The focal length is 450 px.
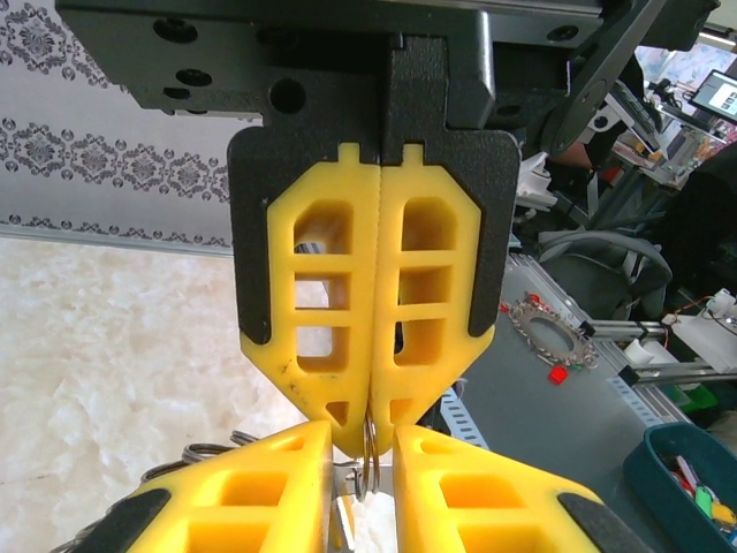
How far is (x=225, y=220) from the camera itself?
718 mm

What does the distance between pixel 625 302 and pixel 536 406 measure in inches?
33.29

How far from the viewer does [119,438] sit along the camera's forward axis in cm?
39.5

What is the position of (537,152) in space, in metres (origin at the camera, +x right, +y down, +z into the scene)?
(0.125, -0.090, 0.319)

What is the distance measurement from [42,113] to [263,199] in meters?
0.622

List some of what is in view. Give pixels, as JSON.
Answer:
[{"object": "teal bin", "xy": [685, 477]}, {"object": "keyring", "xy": [369, 464]}]

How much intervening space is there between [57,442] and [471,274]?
1.373ft

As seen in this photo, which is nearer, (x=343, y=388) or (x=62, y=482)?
(x=343, y=388)

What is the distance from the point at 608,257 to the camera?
119.9 centimetres

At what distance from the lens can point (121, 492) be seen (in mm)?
362

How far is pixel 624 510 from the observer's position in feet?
1.787

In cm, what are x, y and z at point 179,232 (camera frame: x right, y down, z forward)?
(-28.2, -7.5, 70.2)

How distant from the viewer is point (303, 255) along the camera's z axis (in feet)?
0.269

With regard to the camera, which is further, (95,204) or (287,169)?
(95,204)

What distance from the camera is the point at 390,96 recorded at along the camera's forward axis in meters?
0.076

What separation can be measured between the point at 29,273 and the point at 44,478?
0.253 metres

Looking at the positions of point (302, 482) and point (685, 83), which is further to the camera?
point (685, 83)

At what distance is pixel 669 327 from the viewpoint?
0.978 m
